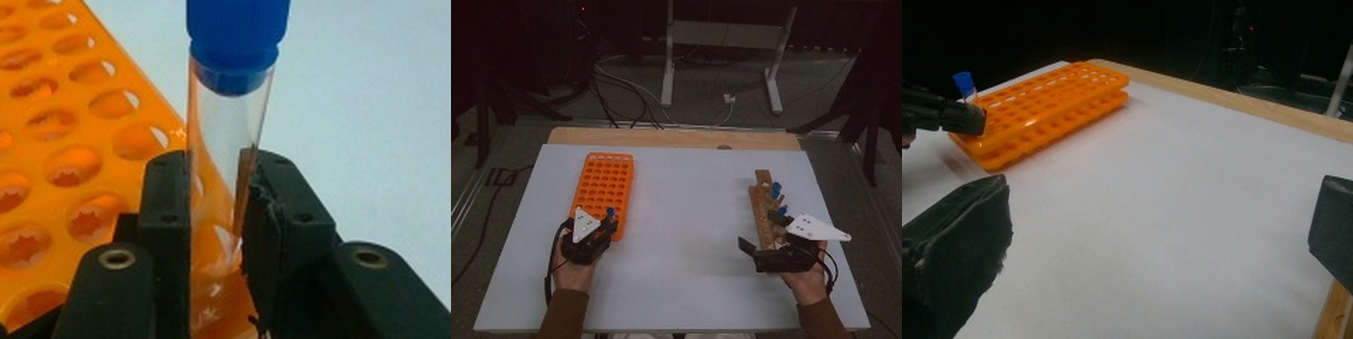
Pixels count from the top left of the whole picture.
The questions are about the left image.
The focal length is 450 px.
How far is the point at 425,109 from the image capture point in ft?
0.791

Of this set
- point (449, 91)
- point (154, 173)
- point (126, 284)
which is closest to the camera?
point (126, 284)

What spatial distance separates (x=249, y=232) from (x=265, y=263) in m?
0.010

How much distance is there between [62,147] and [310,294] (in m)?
0.093

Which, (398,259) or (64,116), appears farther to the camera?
(64,116)

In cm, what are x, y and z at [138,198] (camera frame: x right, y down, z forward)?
(-2.5, 0.8, 12.5)

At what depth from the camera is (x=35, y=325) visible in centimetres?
6.7

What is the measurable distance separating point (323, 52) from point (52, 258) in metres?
0.215

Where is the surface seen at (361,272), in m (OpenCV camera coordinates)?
(0.021, 0.016, 0.071)

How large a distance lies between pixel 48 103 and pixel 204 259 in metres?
0.095

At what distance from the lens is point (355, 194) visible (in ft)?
0.647

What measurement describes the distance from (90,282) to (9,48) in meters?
0.147

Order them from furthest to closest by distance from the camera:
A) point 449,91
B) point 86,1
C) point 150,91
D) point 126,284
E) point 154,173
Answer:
point 86,1, point 449,91, point 150,91, point 154,173, point 126,284

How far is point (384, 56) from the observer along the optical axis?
10.81 inches

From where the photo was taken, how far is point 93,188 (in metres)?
0.127

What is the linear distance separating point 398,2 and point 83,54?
241 millimetres

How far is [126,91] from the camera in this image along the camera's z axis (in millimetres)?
162

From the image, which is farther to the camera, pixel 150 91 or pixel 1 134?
pixel 150 91

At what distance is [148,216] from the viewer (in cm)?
7.8

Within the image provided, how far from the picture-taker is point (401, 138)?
22.4 centimetres

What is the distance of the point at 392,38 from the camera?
0.290 metres

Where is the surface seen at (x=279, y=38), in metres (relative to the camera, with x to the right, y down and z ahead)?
(0.007, -0.017, 0.059)

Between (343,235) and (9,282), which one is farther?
(343,235)
